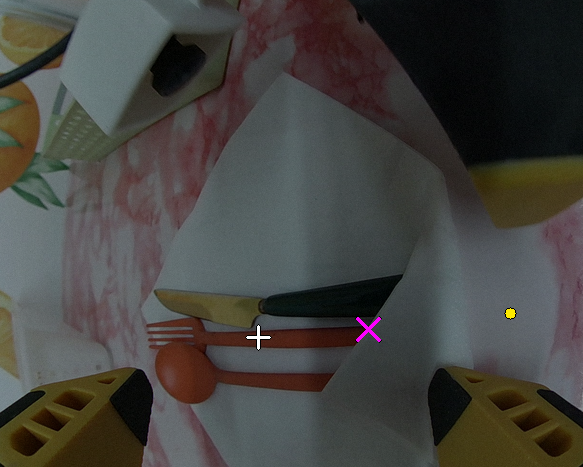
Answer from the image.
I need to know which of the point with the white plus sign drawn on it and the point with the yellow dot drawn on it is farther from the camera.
The point with the white plus sign drawn on it
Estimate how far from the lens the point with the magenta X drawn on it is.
11.7cm
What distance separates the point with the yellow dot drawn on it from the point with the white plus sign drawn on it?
11.1cm
